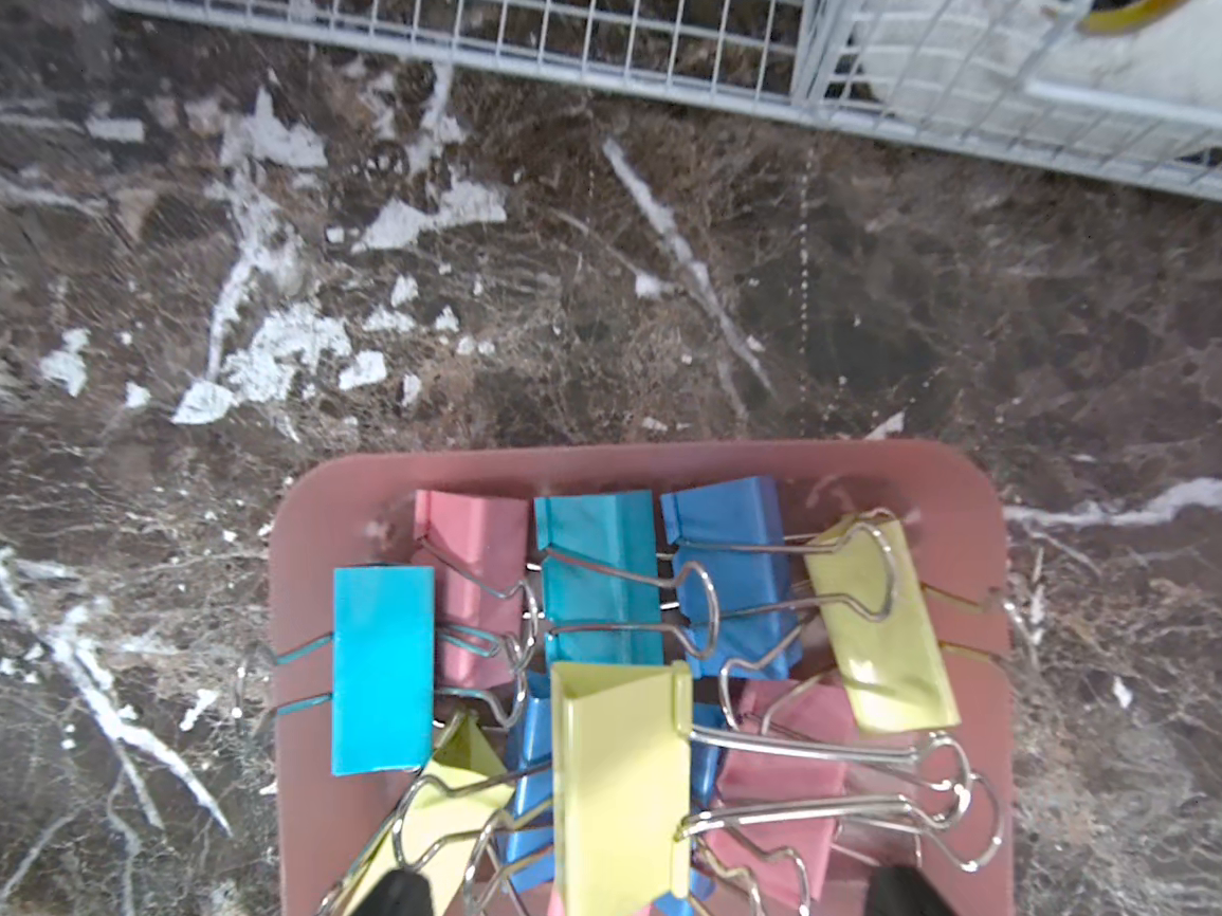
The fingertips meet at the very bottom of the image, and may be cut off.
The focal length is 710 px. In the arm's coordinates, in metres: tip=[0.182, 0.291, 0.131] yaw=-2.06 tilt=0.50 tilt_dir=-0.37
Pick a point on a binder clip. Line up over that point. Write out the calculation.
Binder clip: at (597, 532)
Going straight down, the gripper lands at: (665, 753)
Error right in the image ≈ -0.020 m
Error up in the image ≈ 0.047 m
Image right, in the arm's axes = (cos(yaw), sin(yaw)) = (cos(-2.06), sin(-2.06)) = (-0.470, -0.883)
Image up, in the arm's axes = (-sin(yaw), cos(yaw)) = (0.883, -0.470)
Move = error right × image right + error up × image up = -0.020 × (-0.470, -0.883) + 0.047 × (0.883, -0.470) = (0.051, -0.004) m
New position = tip + move = (0.182, 0.291) + (0.051, -0.004) = (0.233, 0.287) m
Length of the move = √(0.051² + (-0.004)²) = 0.051 m
Lined up before the move (within 0.02 m)? 0.051 ≥ 0.02, so no
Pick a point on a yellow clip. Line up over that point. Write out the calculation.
Yellow clip: at (618, 708)
Going straight down, the gripper lands at: (665, 753)
Error right in the image ≈ -0.011 m
Error up in the image ≈ 0.011 m
Image right, in the arm's axes = (cos(yaw), sin(yaw)) = (cos(-2.06), sin(-2.06)) = (-0.470, -0.883)
Image up, in the arm's axes = (-sin(yaw), cos(yaw)) = (0.883, -0.470)
Move = error right × image right + error up × image up = -0.011 × (-0.470, -0.883) + 0.011 × (0.883, -0.470) = (0.015, 0.005) m
New position = tip + move = (0.182, 0.291) + (0.015, 0.005) = (0.197, 0.296) m
Length of the move = √(0.015² + 0.005²) = 0.016 m
Lined up before the move (within 0.02 m)? 0.016 < 0.02, so yes
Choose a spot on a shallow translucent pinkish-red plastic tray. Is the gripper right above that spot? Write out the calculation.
Shallow translucent pinkish-red plastic tray: at (357, 523)
Going straight down, the gripper lands at: (665, 753)
Error right in the image ≈ -0.086 m
Error up in the image ≈ 0.048 m
Image right, in the arm's axes = (cos(yaw), sin(yaw)) = (cos(-2.06), sin(-2.06)) = (-0.470, -0.883)
Image up, in the arm's axes = (-sin(yaw), cos(yaw)) = (0.883, -0.470)
Move = error right × image right + error up × image up = -0.086 × (-0.470, -0.883) + 0.048 × (0.883, -0.470) = (0.083, 0.053) m
New position = tip + move = (0.182, 0.291) + (0.083, 0.053) = (0.265, 0.344) m
Length of the move = √(0.083² + 0.053²) = 0.098 m
Lined up (within 0.02 m)? 0.098 ≥ 0.02, so no
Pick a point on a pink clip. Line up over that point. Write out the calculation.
Pink clip: at (470, 527)
Going straight down, the gripper lands at: (665, 753)
Error right in the image ≈ -0.055 m
Error up in the image ≈ 0.048 m
Image right, in the arm's axes = (cos(yaw), sin(yaw)) = (cos(-2.06), sin(-2.06)) = (-0.470, -0.883)
Image up, in the arm's axes = (-sin(yaw), cos(yaw)) = (0.883, -0.470)
Move = error right × image right + error up × image up = -0.055 × (-0.470, -0.883) + 0.048 × (0.883, -0.470) = (0.068, 0.026) m
New position = tip + move = (0.182, 0.291) + (0.068, 0.026) = (0.250, 0.317) m
Length of the move = √(0.068² + 0.026²) = 0.073 m
Lined up before the move (within 0.02 m)? 0.073 ≥ 0.02, so no
